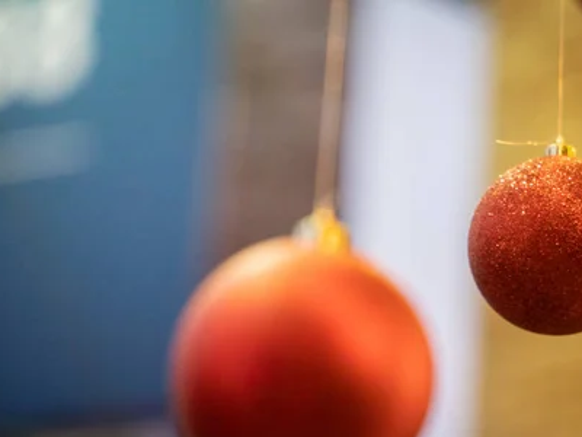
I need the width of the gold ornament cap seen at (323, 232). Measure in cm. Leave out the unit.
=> 1.6
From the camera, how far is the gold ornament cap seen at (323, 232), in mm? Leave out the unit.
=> 452
